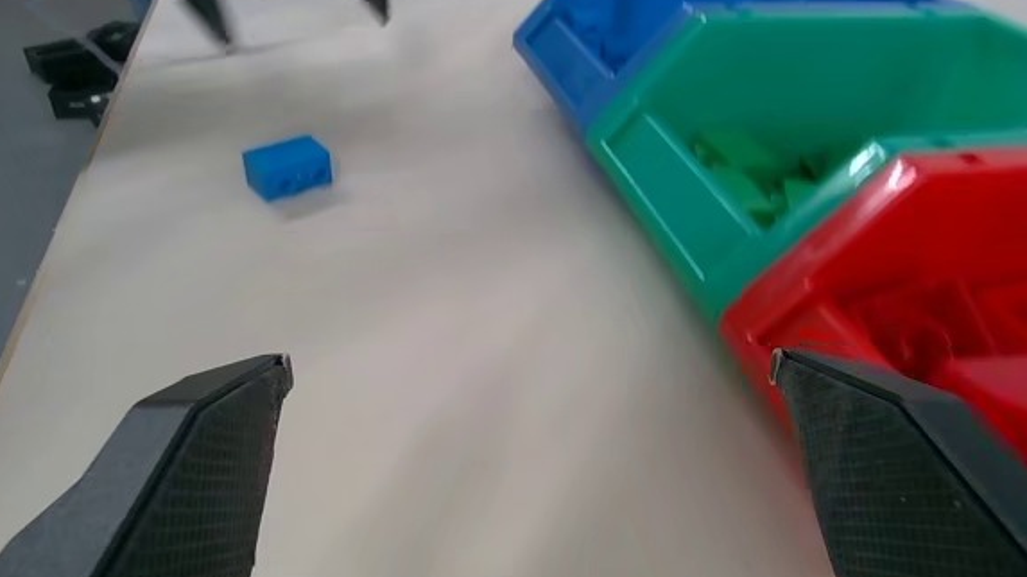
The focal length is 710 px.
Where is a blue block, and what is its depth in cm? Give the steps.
Pixel: (284, 169)
Opposite edges: (248, 178), (329, 157)
Size in the image = sqrt((329 - 248)^2 + (178 - 157)^2) = 84 px
Physical size: about 3.4 cm
Depth = focal length * physical size / size in the image = 710 * 3.4 / 84 = 28.7 cm
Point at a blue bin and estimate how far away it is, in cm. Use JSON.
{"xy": [617, 2], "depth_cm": 36.8}
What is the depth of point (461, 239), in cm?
27.1
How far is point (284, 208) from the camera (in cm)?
28.3
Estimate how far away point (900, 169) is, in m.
0.176
